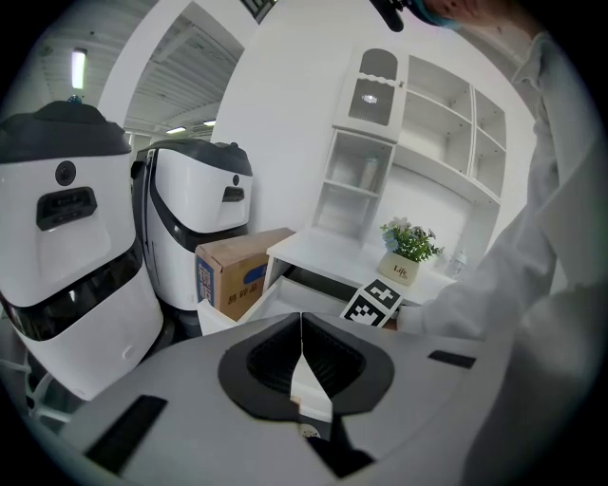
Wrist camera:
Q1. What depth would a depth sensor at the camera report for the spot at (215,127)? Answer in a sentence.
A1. It's about 0.978 metres away.

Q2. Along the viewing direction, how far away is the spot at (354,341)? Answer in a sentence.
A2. The depth is 0.064 metres.

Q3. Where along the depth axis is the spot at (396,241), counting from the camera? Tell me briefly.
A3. Roughly 0.349 metres from the viewpoint.

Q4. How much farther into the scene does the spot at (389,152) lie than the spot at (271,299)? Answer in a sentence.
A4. I'd say 0.100 metres.

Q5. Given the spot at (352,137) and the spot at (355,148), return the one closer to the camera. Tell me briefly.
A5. Closer: the spot at (352,137)

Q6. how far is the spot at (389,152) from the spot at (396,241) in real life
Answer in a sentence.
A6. That's roughly 0.466 metres.

